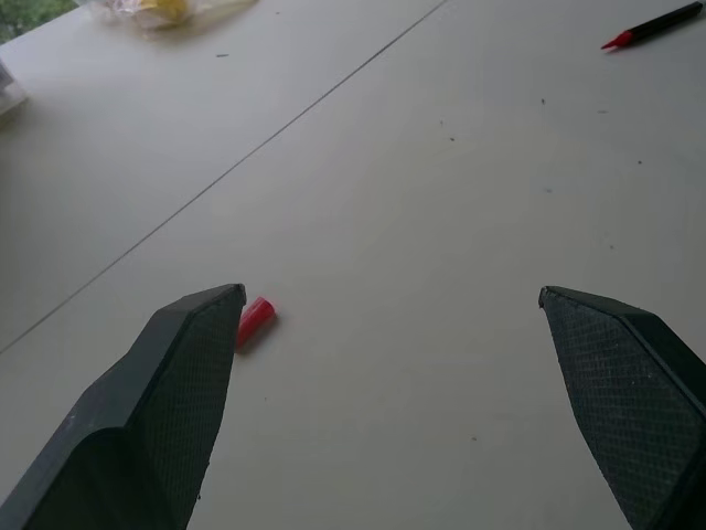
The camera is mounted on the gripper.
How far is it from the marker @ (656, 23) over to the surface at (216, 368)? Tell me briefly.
That's roughly 42.7 cm.
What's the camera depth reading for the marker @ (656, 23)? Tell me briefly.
It's about 34.0 cm away.
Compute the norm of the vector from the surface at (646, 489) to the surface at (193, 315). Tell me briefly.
About 7.7 cm apart.
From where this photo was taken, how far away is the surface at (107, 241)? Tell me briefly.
Close to 28.5 cm.
